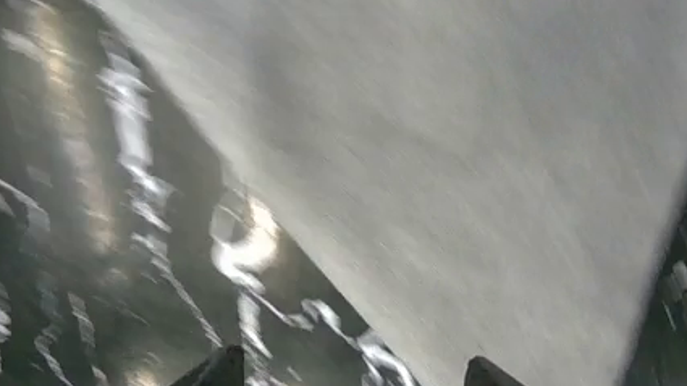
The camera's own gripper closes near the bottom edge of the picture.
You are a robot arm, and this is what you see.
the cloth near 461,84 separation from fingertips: 9.1 centimeters
